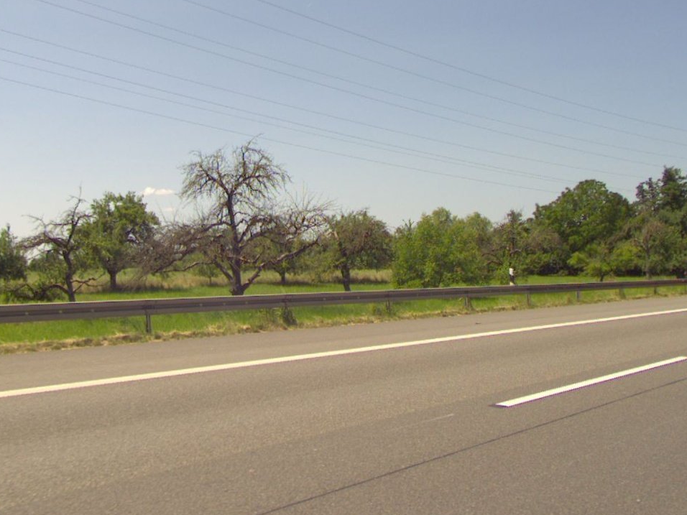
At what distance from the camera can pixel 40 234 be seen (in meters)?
29.8

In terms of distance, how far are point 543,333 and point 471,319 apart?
344cm

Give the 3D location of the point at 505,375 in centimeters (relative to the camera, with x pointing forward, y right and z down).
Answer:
(967, 204, 146)

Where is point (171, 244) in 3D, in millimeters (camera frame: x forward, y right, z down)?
(37681, -9320, -675)

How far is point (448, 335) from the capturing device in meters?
14.7

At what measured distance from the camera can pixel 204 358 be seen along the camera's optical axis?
10.5 meters

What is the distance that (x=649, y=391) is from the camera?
28.3ft

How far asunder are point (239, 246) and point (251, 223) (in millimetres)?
1805

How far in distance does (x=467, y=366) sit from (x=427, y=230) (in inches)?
1663

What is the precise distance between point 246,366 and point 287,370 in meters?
0.67

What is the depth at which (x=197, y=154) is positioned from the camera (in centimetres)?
3810

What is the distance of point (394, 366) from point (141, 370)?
3.48 m

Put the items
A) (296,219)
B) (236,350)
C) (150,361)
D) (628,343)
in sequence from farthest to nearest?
(296,219) → (628,343) → (236,350) → (150,361)

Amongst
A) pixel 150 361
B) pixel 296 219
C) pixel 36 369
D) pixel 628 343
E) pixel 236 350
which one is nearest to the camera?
pixel 36 369

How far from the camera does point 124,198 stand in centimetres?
5589

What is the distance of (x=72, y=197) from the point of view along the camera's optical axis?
3089 centimetres

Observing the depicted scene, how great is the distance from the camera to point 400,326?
54.1ft

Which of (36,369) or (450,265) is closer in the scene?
(36,369)

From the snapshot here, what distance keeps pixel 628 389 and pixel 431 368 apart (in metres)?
2.39

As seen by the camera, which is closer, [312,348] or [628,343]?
[312,348]

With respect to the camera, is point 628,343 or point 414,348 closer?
point 414,348

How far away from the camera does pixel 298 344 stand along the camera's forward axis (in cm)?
1262

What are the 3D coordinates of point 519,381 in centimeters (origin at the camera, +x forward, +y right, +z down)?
(917, 208, 145)
